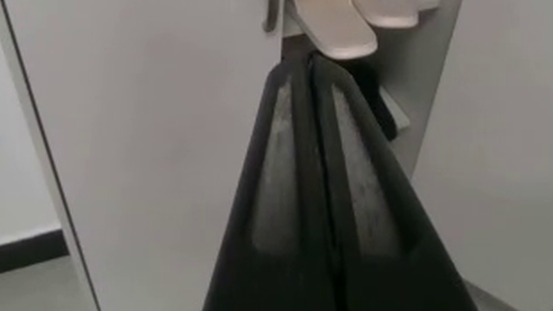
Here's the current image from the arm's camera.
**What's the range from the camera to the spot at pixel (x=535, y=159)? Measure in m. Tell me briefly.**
It's roughly 0.693 m from the lens.

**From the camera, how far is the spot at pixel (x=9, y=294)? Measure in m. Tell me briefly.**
Estimated at 0.984 m.

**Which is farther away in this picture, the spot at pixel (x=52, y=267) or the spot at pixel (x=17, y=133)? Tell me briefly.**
It's the spot at pixel (x=52, y=267).

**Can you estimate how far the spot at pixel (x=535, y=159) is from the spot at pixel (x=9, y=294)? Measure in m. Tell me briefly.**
My estimate is 0.830 m.

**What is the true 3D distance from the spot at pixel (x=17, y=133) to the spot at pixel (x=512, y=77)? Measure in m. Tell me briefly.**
Somewhere around 0.656 m.

